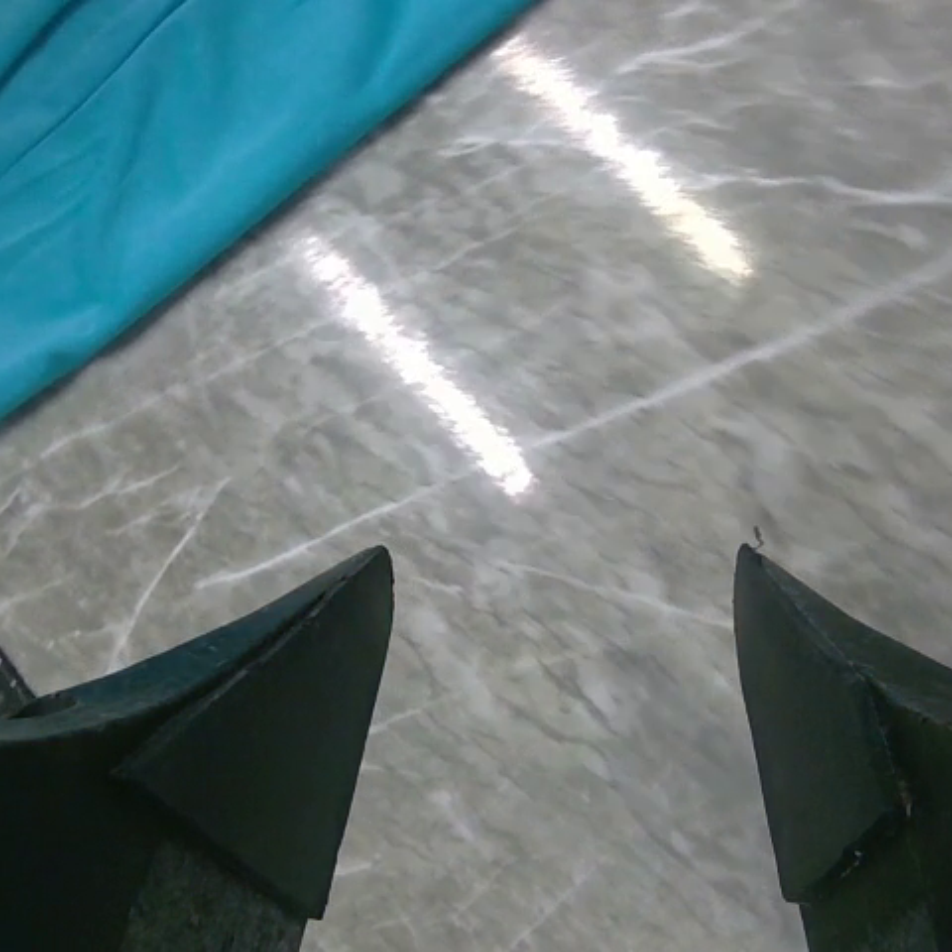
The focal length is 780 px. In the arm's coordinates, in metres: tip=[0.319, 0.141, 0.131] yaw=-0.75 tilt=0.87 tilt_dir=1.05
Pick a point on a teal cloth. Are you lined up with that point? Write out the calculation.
Teal cloth: pixel (119, 137)
Where the gripper would land if lowered vertically: (670, 511)
Error right in the picture ≈ -0.227 m
Error up in the picture ≈ 0.150 m
Picture right, in the arm's axes = (cos(yaw), sin(yaw)) = (cos(-0.75), sin(-0.75)) = (0.732, -0.682)
Picture up, in the arm's axes = (-sin(yaw), cos(yaw)) = (0.682, 0.732)
Move = error right * picture right + error up * picture up = -0.227 * (0.732, -0.682) + 0.150 * (0.682, 0.732) = (-0.064, 0.265) m
Target = tip + move = (0.319, 0.141) + (-0.064, 0.265) = (0.255, 0.406) m
Distance to move = sqrt((-0.064)^2 + 0.265^2) = 0.273 m
Lined up (within 0.02 m)? 0.273 >= 0.02, so no
